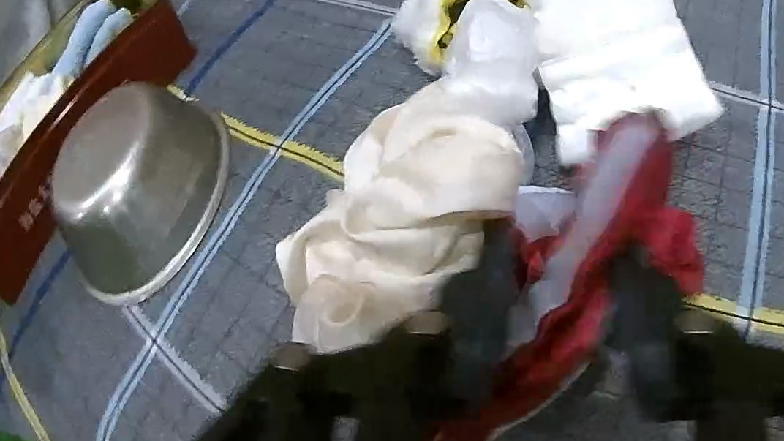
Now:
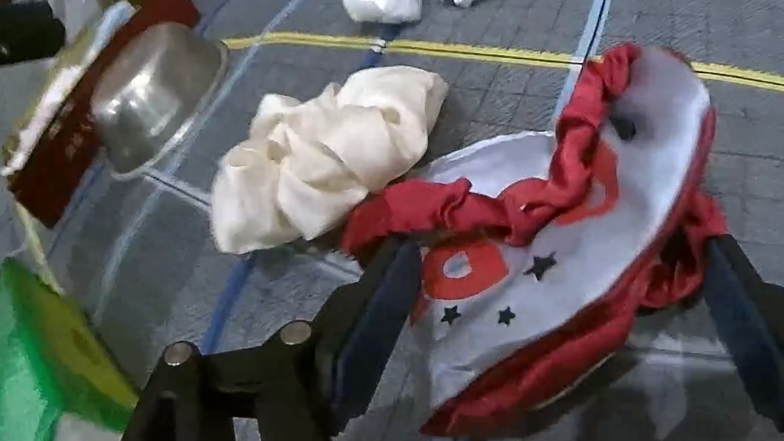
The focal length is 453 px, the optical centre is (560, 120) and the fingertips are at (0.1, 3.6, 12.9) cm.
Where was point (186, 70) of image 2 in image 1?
[176, 168]
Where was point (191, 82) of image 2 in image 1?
[182, 184]
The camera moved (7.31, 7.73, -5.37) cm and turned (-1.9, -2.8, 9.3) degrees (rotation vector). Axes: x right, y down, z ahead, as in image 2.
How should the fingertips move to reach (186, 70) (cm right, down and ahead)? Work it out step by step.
Same point in image 1: (176, 168)
Lens distortion: too large to triangulate
Estimated depth: about 20.8 cm
Right of the camera: about -23.3 cm
Down from the camera: about -3.1 cm
From the fingertips = (right, down, depth) - fingertips = (-23.3, -3.1, 20.8) - (0.1, 3.6, 12.9) = (-23.4, -6.7, 7.9) cm
Between the fingers? no
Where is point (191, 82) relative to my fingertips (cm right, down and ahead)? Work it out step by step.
Same point in image 1: (182, 184)
Lens distortion: too large to triangulate
Estimated depth: about 20.9 cm
Right of the camera: about -22.9 cm
Down from the camera: about -2.4 cm
From the fingertips = (right, down, depth) - fingertips = (-22.9, -2.4, 20.9) - (0.1, 3.6, 12.9) = (-23.0, -6.0, 8.0) cm
Between the fingers? no
